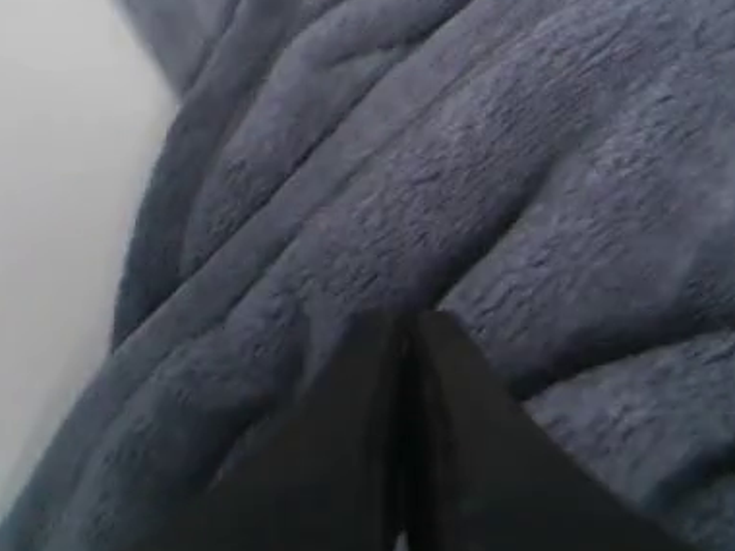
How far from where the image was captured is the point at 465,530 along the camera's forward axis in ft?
0.23

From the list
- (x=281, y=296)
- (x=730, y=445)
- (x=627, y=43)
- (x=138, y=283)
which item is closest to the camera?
(x=730, y=445)

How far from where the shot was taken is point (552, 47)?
20.3 centimetres

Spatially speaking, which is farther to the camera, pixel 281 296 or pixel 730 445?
pixel 281 296

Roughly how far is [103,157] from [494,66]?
138mm

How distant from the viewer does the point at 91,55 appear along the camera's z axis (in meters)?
0.30

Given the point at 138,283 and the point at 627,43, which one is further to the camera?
the point at 138,283

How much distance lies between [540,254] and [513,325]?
0.01 meters

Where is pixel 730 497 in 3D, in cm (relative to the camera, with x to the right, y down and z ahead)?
(6.0, 3.7, 16.4)

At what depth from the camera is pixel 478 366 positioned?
0.10m

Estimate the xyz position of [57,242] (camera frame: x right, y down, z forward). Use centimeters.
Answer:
(-9.4, -1.0, 29.4)

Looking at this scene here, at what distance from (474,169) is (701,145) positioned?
4.7 cm

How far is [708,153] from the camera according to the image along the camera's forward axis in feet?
0.63

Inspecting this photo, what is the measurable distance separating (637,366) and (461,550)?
117 millimetres

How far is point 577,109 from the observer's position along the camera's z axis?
0.659ft

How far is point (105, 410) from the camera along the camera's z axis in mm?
260

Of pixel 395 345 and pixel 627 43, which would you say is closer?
pixel 395 345

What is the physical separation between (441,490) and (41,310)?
238mm

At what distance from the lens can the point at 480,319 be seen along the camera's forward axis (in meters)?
0.19

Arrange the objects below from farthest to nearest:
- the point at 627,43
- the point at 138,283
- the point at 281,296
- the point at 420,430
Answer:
1. the point at 138,283
2. the point at 281,296
3. the point at 627,43
4. the point at 420,430

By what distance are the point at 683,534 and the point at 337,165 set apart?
0.11 meters

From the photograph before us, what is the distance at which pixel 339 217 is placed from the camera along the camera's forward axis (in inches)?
8.60

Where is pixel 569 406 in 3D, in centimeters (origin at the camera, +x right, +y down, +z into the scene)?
(3.6, 2.3, 17.5)
